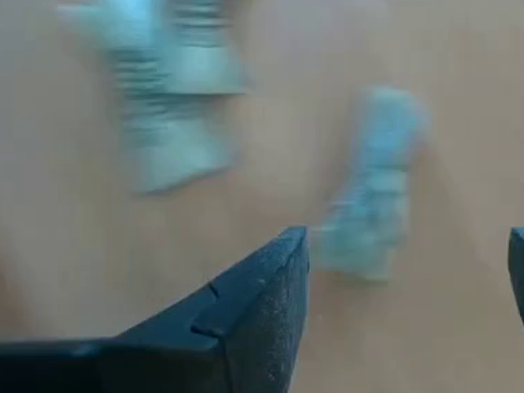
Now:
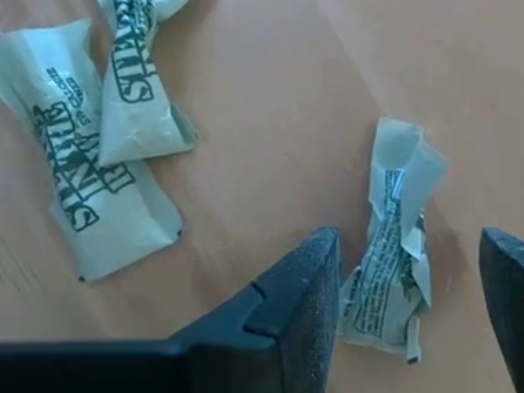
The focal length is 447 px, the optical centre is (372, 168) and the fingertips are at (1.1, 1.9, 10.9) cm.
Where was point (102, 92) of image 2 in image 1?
[173, 41]
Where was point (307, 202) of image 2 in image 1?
[332, 144]
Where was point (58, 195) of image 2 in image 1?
[131, 118]
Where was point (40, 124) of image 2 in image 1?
[121, 62]
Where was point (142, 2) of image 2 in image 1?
out of view
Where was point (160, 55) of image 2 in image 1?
[223, 13]
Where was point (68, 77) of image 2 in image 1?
[146, 28]
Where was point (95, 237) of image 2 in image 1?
[158, 155]
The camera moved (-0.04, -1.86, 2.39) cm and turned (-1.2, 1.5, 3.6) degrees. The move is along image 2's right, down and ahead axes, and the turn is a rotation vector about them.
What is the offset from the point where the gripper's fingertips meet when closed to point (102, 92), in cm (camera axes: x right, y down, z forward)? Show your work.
In image 1: (173, 41)
Lens distortion: small
With the camera's turn undone = (173, 41) rotated by (1.2, -1.5, -3.6) degrees = (150, 43)
Disparity in y = 43 - 92 = -49 px
Pixels from centre = 43 - 168 = -125 px
Depth = (focal length · move down - pixels from centre · move ahead) / disparity = (447 · (-1.86) - (-125) · 2.39) / (-49) = (-831.42 - (-298.75)) / (-49) = -532.67 / (-49) = 10.9 cm
Right of the camera = (x - centre x) · depth / focal length = (102 - 372) · 10.9 / 447 = -6.6 cm
Down from the camera = (y - centre y) · depth / focal length = (92 - 168) · 10.9 / 447 = -1.9 cm
Offset = (right, down, depth) - fingertips = (-6.6, -1.9, 10.9) - (1.1, 1.9, 10.9) = (-7.7, -3.8, 0.0) cm
Between the fingers? no
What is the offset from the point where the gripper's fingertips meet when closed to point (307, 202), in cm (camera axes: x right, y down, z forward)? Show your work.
In image 1: (332, 144)
Lens distortion: small
With the camera's turn undone = (332, 144) rotated by (1.2, -1.5, -3.6) degrees = (318, 137)
Disparity in y = 137 - 202 = -65 px
Pixels from centre = 137 - 168 = -31 px
Depth = (focal length · move down - pixels from centre · move ahead) / disparity = (447 · (-1.86) - (-31) · 2.39) / (-65) = (-831.42 - (-74.09)) / (-65) = -757.33 / (-65) = 11.7 cm
Right of the camera = (x - centre x) · depth / focal length = (307 - 372) · 11.7 / 447 = -1.7 cm
Down from the camera = (y - centre y) · depth / focal length = (202 - 168) · 11.7 / 447 = 0.9 cm
Offset = (right, down, depth) - fingertips = (-1.7, 0.9, 11.7) - (1.1, 1.9, 10.9) = (-2.8, -1.0, 0.8) cm
Between the fingers? maybe
